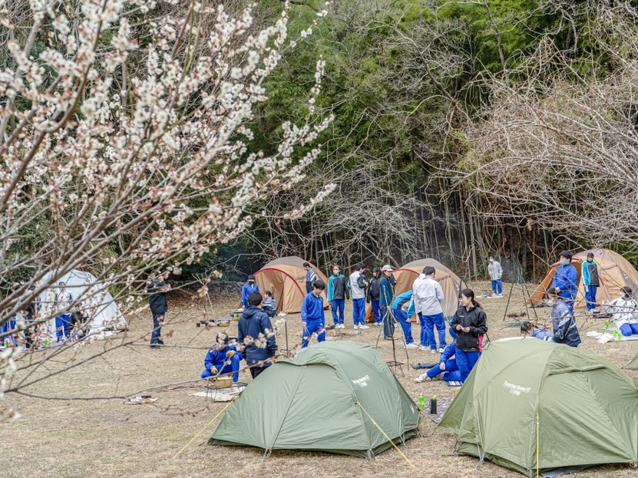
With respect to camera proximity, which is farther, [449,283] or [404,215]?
[404,215]

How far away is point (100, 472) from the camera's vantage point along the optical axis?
6367mm

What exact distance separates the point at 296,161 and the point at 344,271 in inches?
198

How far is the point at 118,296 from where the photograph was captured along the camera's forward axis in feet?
10.4

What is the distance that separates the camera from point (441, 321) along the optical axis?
11.5 metres

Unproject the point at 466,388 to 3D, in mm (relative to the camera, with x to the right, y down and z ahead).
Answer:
(1576, 1601, 6945)

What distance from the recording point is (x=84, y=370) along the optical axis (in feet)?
37.4

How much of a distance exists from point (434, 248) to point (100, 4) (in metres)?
23.1

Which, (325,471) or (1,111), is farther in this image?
(325,471)

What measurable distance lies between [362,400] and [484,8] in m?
16.3

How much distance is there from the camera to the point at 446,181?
22992 mm

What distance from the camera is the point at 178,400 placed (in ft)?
29.2

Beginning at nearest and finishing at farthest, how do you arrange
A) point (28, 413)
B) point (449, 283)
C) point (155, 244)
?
point (155, 244)
point (28, 413)
point (449, 283)

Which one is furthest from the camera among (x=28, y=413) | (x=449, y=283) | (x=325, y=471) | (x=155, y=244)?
(x=449, y=283)

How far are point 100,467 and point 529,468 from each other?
4138 mm

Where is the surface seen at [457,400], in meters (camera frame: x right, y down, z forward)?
(1.50, 1.75, 7.02)

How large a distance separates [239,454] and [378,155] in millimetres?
17005

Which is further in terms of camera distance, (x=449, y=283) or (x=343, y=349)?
(x=449, y=283)

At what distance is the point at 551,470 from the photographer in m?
5.92

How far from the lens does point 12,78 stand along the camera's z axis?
2.60 metres

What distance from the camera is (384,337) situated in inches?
524

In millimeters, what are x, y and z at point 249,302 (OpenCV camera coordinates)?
(-874, 797, 8138)

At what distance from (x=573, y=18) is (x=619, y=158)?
14582 millimetres
